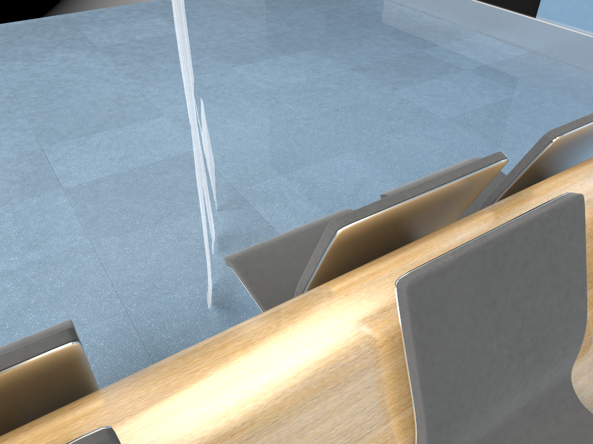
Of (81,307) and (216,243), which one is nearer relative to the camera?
(81,307)

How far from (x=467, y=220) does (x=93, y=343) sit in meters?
1.38

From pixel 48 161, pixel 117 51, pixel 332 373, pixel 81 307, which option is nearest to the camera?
pixel 332 373

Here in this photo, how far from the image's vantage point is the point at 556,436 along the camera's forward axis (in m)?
1.17

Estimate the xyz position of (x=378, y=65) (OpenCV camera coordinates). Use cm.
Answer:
(63, -121, 396)

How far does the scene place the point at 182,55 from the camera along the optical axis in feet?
5.02

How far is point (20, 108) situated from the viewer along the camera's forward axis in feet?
10.9

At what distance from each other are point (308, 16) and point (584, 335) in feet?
14.5

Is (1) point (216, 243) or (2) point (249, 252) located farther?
(1) point (216, 243)

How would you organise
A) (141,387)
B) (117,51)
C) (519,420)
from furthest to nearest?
(117,51) > (519,420) > (141,387)

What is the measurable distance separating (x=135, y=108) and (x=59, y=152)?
25.0 inches

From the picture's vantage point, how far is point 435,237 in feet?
3.64

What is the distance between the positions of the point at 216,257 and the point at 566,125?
144 centimetres

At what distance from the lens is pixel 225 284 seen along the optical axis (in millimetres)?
2088

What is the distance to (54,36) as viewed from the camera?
174 inches

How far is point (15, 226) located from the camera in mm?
2370

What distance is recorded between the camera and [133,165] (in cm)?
280

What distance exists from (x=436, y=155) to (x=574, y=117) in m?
1.10

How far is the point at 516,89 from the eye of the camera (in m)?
3.61

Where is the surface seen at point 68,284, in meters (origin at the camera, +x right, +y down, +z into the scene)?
(-0.92, 0.25, 2.08)

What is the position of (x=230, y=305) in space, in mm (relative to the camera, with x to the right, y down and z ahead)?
(-258, 325, 1996)

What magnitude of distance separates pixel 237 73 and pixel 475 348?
10.7 ft

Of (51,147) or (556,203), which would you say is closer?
(556,203)
